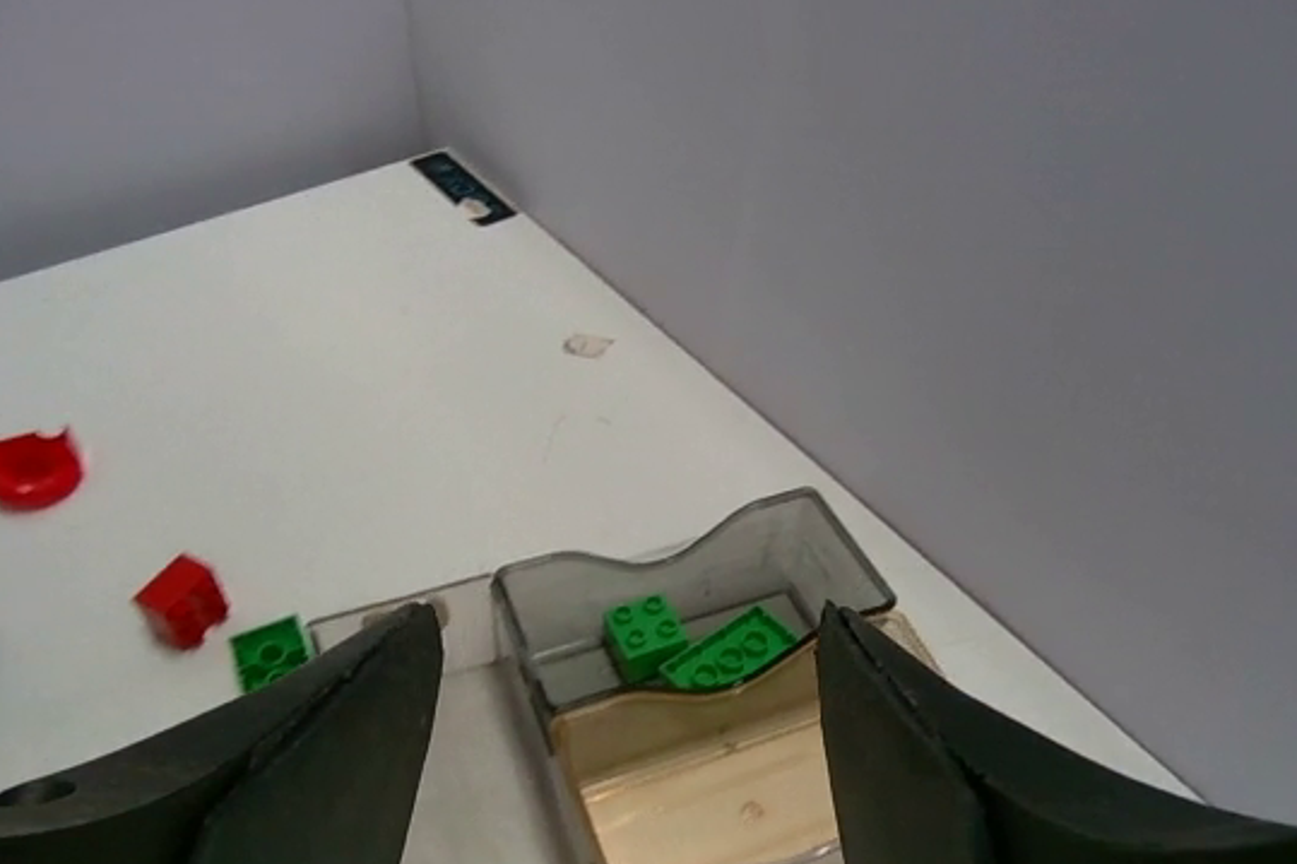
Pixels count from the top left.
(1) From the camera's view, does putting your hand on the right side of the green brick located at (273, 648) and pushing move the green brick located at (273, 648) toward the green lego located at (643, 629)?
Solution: No
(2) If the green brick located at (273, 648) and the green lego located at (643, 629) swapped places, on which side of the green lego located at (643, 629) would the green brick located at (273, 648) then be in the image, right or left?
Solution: Right
